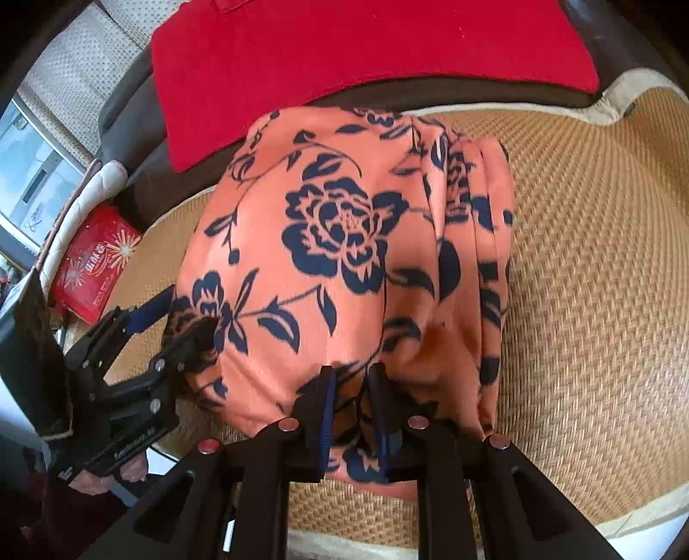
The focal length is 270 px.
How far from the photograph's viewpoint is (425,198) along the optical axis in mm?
142

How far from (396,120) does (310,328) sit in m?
0.17

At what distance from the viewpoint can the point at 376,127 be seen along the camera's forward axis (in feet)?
0.57

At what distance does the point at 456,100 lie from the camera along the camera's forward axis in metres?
0.29

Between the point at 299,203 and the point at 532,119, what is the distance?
0.32 meters

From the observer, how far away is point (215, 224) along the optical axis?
0.522 feet

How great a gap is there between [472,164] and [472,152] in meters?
0.01

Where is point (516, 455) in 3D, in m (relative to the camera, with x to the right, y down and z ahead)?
(0.056, 0.051, 0.065)

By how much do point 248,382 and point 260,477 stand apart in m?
0.09

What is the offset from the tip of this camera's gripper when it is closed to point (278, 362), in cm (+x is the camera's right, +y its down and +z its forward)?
(-3.9, -0.4, 1.0)

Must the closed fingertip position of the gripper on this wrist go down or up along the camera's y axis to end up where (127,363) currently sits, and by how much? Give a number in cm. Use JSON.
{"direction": "down", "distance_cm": 5.9}

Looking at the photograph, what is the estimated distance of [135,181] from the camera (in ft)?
1.61

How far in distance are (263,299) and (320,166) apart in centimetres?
9.4

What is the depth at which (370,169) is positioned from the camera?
0.525 feet

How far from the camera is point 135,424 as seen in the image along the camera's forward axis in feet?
0.36

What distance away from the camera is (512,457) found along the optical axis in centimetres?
6.4

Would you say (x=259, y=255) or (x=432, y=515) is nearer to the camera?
(x=432, y=515)

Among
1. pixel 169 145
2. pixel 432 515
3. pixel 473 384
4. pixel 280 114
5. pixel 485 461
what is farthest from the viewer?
pixel 169 145

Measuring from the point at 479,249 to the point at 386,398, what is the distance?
10.0 centimetres

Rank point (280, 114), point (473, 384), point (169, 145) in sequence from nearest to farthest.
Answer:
point (473, 384)
point (280, 114)
point (169, 145)

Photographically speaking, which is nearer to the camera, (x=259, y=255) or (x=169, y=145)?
(x=259, y=255)

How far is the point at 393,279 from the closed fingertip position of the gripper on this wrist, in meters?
0.05

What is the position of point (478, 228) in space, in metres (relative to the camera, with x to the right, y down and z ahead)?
(0.077, -0.044, 0.141)

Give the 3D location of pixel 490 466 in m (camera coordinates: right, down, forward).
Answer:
(0.045, 0.052, 0.064)

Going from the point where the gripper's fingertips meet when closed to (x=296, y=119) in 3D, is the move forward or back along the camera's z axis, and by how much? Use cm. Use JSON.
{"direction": "forward", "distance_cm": 5.4}

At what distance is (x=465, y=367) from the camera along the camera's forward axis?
126 millimetres
